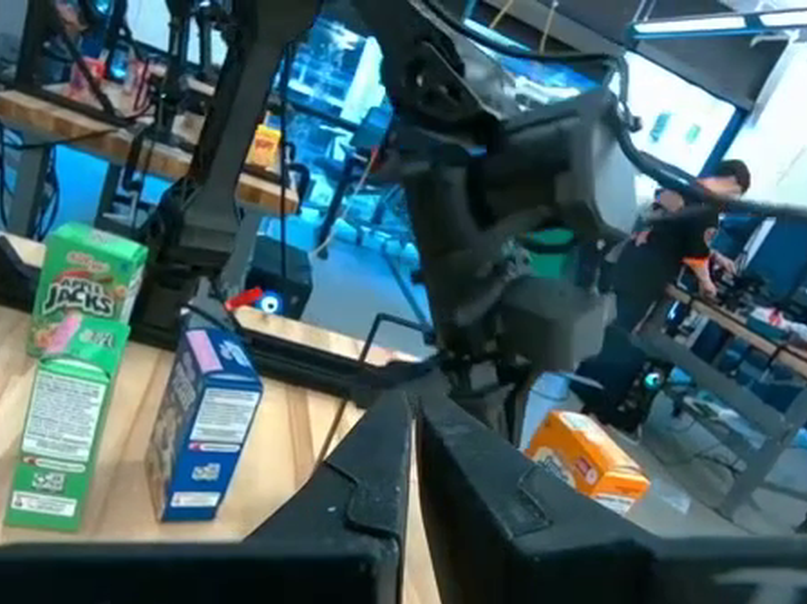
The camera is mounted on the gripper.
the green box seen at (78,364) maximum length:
135 mm
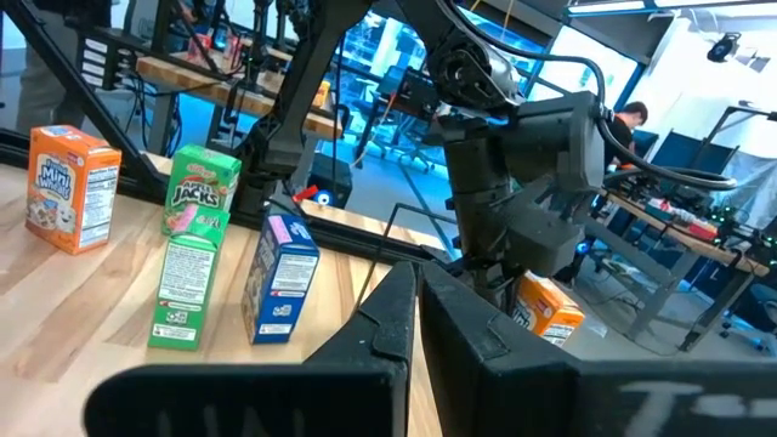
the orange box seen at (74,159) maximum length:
134 mm
